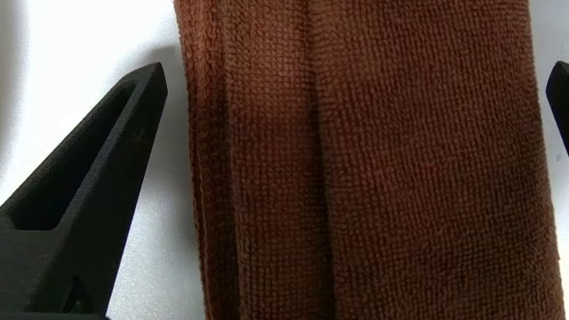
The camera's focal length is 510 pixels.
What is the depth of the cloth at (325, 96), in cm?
11.6
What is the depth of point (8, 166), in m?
0.134
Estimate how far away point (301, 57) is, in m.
0.110
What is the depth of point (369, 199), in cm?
10.7
